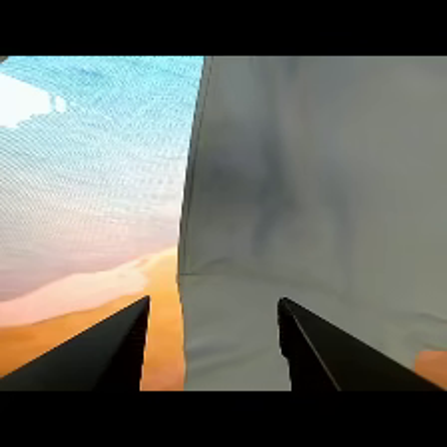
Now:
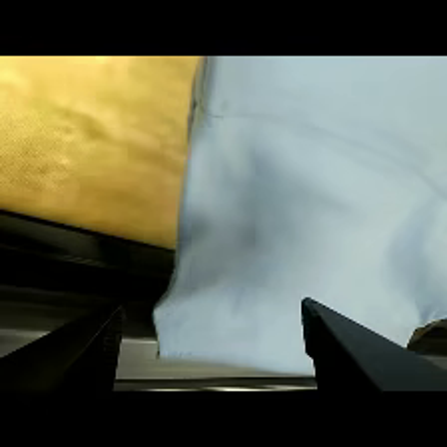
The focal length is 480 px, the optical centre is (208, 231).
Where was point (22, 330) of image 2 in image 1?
out of view
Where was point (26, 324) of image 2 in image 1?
out of view
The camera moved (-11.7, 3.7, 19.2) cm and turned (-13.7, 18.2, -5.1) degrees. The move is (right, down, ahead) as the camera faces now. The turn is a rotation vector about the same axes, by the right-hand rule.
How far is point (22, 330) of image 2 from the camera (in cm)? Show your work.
Same point in image 1: out of view, so can't triangulate
Estimated depth ≈ 17.4 cm
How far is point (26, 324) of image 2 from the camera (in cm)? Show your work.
Same point in image 1: out of view, so can't triangulate
Estimated depth ≈ 17.6 cm
